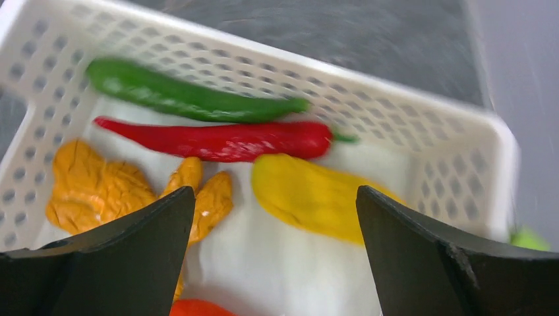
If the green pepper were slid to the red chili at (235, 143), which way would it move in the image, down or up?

down

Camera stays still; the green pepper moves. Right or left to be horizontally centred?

right

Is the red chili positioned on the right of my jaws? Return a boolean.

false

